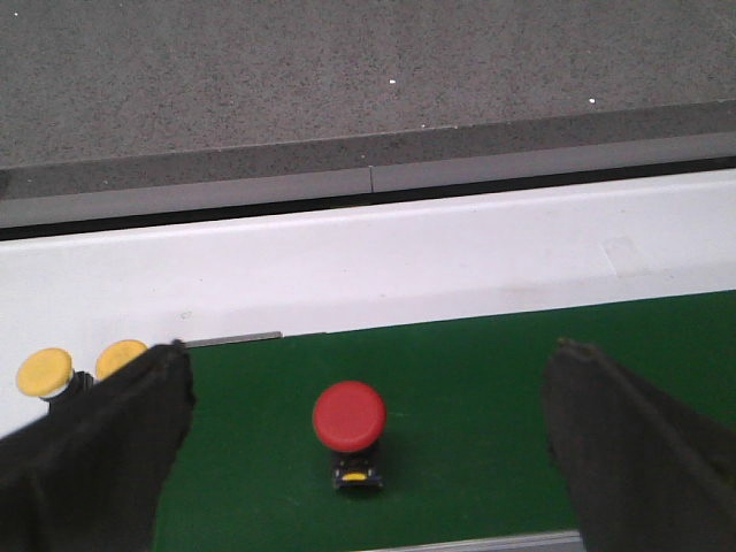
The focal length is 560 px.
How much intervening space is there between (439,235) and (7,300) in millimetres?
416

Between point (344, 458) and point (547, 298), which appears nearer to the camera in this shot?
point (344, 458)

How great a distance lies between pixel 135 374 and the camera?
94mm

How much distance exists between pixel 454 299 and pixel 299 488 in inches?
8.74

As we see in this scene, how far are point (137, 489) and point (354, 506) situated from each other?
0.273 m

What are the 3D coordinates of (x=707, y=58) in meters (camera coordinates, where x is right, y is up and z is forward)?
(0.326, 0.185, 0.546)

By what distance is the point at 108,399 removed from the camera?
8.4 cm

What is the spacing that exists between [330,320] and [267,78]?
260 mm

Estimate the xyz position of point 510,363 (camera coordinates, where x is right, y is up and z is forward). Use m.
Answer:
(0.097, -0.078, 0.387)

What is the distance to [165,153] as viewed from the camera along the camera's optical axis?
1.686 feet

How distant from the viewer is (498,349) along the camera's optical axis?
394 mm

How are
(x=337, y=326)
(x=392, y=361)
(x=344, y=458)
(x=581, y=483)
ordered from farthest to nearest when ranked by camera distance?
(x=337, y=326)
(x=392, y=361)
(x=344, y=458)
(x=581, y=483)

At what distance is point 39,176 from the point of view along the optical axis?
0.526 meters

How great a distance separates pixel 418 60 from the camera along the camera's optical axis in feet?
1.907

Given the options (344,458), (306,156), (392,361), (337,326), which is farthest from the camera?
(306,156)

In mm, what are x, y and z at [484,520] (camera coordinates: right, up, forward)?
(66, -154, 325)

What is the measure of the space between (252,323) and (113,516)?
42.5 cm

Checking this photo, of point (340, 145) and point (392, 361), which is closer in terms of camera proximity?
point (392, 361)

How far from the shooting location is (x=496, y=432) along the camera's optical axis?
0.358 m

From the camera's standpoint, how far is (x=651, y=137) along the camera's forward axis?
0.532m

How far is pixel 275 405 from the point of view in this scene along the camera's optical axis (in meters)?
0.380

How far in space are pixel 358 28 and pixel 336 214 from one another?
21.7 centimetres

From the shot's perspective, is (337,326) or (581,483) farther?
(337,326)
